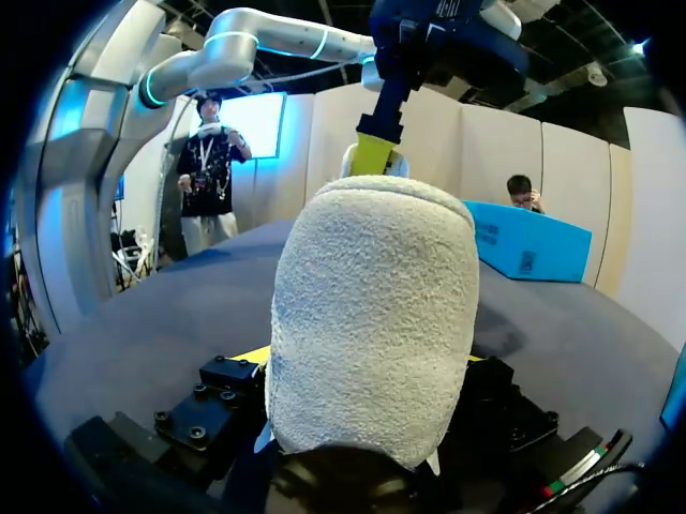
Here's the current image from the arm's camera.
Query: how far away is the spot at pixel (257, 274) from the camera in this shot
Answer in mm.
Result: From where the picture was taken, the spot at pixel (257, 274) is about 312 millimeters away.
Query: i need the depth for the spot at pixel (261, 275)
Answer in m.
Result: The z-distance from the camera to the spot at pixel (261, 275) is 0.310 meters.
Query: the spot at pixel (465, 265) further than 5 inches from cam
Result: No
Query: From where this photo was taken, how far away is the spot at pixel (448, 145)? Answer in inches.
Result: The spot at pixel (448, 145) has a depth from the camera of 62.1 inches.
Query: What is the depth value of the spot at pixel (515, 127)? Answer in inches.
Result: Along the camera's viewing axis, the spot at pixel (515, 127) is 53.4 inches out.
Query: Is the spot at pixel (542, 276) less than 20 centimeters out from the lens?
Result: No
